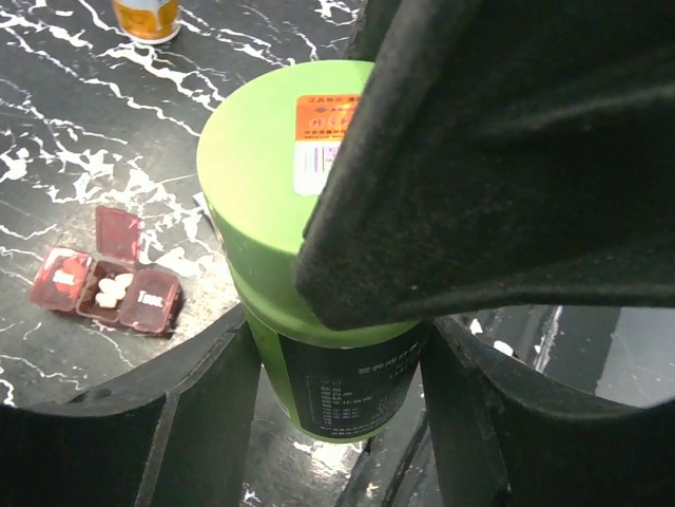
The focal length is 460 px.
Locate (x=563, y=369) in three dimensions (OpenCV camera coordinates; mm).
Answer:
(185, 95, 366)

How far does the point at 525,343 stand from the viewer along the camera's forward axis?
0.370 metres

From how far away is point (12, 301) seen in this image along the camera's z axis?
0.995 feet

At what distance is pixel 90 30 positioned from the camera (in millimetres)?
375

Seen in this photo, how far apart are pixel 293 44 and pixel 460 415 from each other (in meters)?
0.391

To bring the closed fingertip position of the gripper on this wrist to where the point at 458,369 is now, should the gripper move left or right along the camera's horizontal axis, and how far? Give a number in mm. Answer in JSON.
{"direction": "right", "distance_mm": 25}

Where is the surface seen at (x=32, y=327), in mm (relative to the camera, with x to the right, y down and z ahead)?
(-201, 49, 301)

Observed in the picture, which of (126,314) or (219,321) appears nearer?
(219,321)

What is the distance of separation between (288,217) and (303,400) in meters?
0.064

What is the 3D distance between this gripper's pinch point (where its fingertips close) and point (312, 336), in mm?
63

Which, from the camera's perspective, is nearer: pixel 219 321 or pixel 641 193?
pixel 641 193

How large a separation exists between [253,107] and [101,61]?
0.359 m

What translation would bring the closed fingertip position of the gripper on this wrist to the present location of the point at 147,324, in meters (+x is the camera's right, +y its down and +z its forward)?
(-0.123, 0.027, 0.146)

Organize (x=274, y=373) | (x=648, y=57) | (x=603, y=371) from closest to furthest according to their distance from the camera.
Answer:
1. (x=648, y=57)
2. (x=274, y=373)
3. (x=603, y=371)

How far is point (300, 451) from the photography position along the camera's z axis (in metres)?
0.310

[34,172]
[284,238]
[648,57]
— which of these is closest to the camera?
[648,57]

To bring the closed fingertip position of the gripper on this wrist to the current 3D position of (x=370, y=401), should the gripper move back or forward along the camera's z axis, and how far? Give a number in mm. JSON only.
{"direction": "back", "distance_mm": 34}

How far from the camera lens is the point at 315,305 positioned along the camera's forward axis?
0.068 m

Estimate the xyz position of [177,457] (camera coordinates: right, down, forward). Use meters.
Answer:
(-0.026, 0.034, 0.075)

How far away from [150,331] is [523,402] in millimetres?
272

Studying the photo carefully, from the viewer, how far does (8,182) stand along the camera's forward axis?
326mm

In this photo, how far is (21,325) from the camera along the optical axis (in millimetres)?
300

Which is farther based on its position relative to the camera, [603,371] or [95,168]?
[603,371]

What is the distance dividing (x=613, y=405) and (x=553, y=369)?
33.3 cm

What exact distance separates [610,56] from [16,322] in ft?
1.170

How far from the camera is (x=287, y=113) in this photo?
8.1 cm

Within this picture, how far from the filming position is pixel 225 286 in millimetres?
333
